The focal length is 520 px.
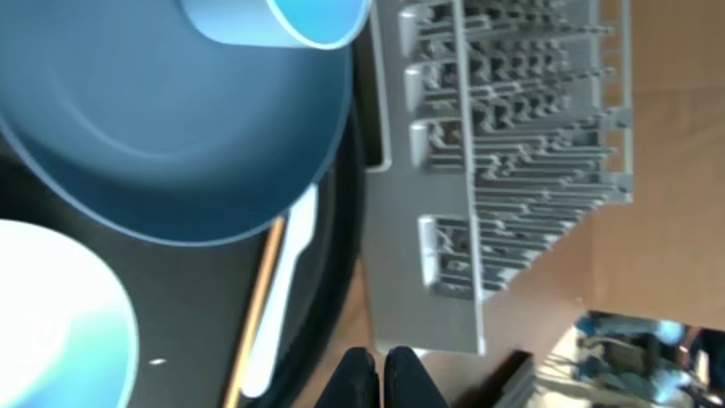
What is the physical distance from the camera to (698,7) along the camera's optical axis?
780 millimetres

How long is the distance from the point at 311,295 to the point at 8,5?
246 mm

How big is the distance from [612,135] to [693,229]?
0.258 m

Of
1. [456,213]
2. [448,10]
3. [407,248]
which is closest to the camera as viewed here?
[448,10]

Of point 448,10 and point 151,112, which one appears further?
point 448,10

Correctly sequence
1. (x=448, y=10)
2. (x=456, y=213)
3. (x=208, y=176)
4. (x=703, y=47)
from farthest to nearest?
(x=703, y=47) → (x=456, y=213) → (x=448, y=10) → (x=208, y=176)

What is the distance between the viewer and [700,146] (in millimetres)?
817

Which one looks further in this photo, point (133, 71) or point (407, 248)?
point (407, 248)

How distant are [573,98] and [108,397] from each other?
0.711 m

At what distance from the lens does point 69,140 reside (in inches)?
9.73

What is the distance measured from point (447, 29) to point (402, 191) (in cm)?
12.1

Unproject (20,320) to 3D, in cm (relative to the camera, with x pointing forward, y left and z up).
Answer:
(23.6, 15.2, -5.2)

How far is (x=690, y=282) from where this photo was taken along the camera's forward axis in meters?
0.868

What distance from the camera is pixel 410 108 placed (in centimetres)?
37.3

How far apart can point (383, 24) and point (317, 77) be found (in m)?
0.077

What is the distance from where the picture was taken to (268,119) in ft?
1.072

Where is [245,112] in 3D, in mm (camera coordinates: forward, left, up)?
(321, 71, 56)

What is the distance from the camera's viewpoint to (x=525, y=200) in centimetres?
58.0

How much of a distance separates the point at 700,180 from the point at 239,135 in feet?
2.654

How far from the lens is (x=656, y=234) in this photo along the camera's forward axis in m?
0.883

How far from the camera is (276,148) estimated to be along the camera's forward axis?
0.322 m

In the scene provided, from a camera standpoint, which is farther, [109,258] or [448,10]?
[448,10]

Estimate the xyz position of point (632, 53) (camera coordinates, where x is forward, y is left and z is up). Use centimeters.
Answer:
(84.9, -45.6, 25.4)
